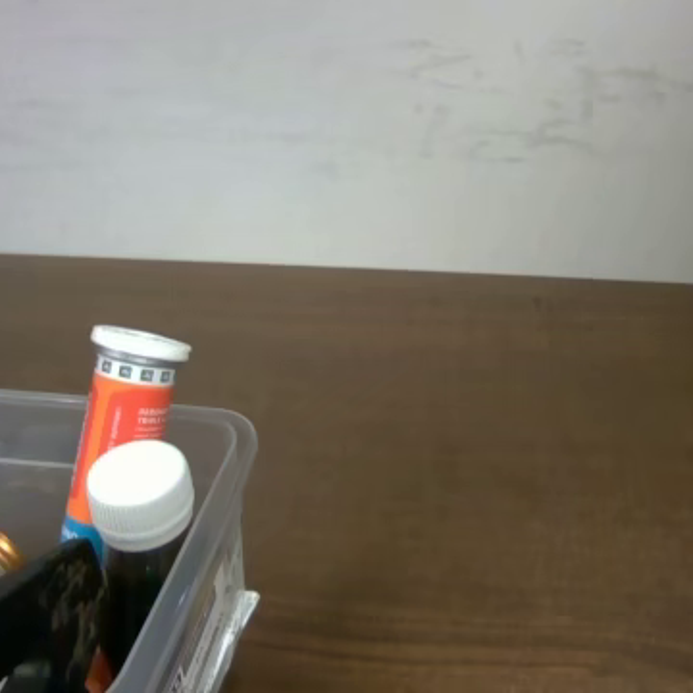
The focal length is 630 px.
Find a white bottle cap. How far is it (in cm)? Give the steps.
Pixel: (141, 487)
Edges: (132, 444), (151, 550)
Span in the image = sqrt((151 - 132)^2 + (550 - 444)^2) = 108 px
Physical span ≈ 3.3 cm
Depth = focal length * physical span / span in the image = 630 * 3.3 / 108 = 19.2 cm
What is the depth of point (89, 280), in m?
0.584
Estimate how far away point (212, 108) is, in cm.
55.9
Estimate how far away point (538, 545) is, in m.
0.324
